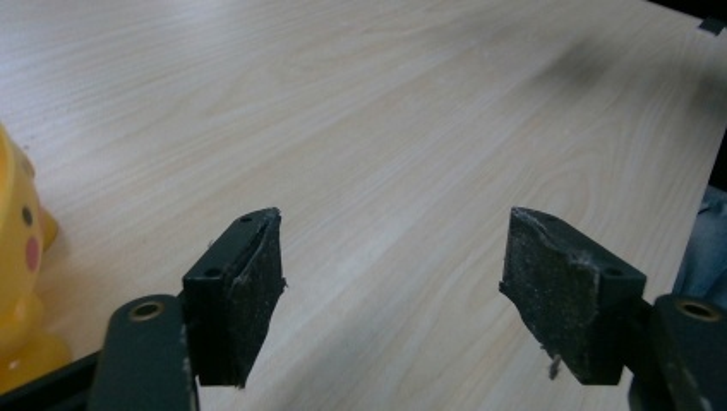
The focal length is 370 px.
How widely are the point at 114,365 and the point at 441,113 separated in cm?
23.2

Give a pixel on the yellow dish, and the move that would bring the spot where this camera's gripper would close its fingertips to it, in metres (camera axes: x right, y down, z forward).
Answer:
(21, 283), offset (-0.100, 0.013, -0.016)

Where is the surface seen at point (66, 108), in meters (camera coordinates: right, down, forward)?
(-0.167, -0.055, 0.207)

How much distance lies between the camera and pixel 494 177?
8.47 inches

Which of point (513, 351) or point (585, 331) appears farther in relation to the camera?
point (513, 351)

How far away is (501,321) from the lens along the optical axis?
0.156 metres

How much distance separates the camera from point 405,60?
292 millimetres

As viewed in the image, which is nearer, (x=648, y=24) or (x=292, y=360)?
(x=292, y=360)

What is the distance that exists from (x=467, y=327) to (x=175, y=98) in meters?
0.208

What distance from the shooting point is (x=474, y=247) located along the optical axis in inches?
7.09

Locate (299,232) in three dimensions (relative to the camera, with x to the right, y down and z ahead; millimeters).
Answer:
(-30, 12, 172)

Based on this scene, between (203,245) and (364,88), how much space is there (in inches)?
6.15

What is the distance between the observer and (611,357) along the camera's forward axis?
0.070 metres

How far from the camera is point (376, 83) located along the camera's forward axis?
0.872 ft

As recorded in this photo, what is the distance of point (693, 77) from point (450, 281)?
0.350m

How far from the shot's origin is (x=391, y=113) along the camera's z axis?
0.798 ft

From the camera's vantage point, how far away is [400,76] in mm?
276

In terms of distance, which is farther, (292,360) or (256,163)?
(256,163)
